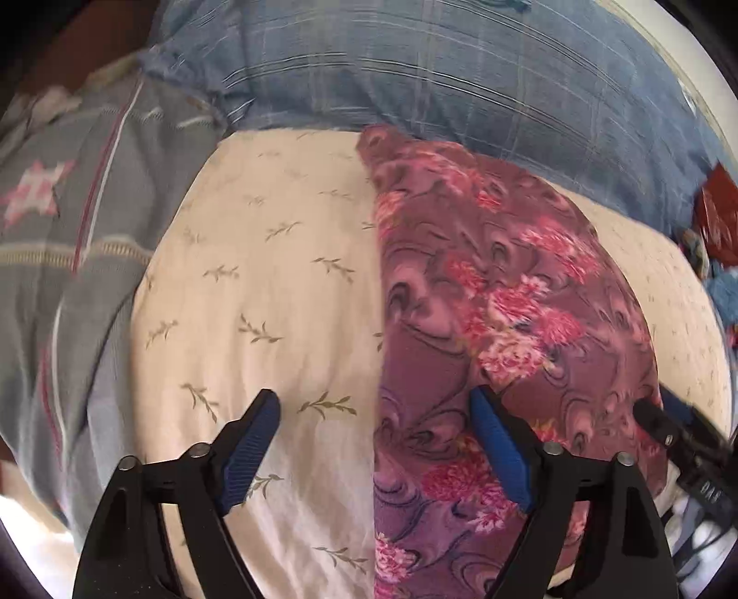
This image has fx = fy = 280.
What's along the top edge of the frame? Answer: blue plaid fabric
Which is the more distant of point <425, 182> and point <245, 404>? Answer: point <425, 182>
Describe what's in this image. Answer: A wrist or gripper camera view of black jaws with blue pads over a floral purple-pink cloth lying on cream leaf-print fabric, with blue plaid and grey fabric around it.
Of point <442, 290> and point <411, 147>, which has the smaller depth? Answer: point <442, 290>
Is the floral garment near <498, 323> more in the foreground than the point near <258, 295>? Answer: yes
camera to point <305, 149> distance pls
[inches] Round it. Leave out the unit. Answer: 10
